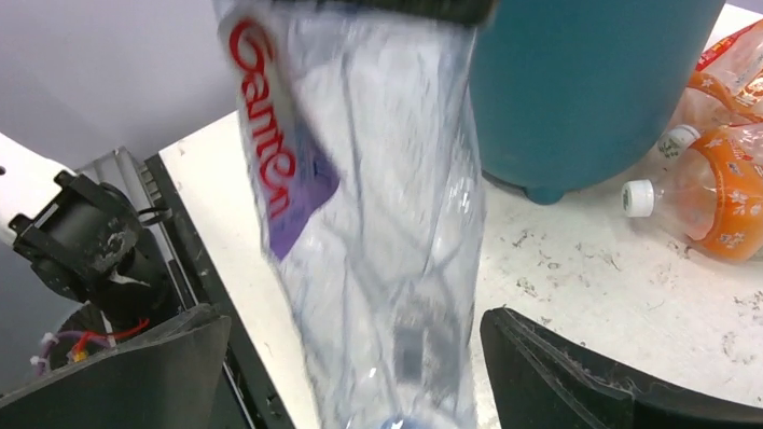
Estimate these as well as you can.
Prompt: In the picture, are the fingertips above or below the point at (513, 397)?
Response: above

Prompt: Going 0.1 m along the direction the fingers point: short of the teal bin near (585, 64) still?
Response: yes

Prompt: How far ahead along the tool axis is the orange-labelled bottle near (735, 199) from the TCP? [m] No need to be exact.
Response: 0.17 m

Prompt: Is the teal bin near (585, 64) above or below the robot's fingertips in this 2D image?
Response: above

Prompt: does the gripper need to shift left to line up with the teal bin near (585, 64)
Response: no

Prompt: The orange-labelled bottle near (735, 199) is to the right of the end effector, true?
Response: yes

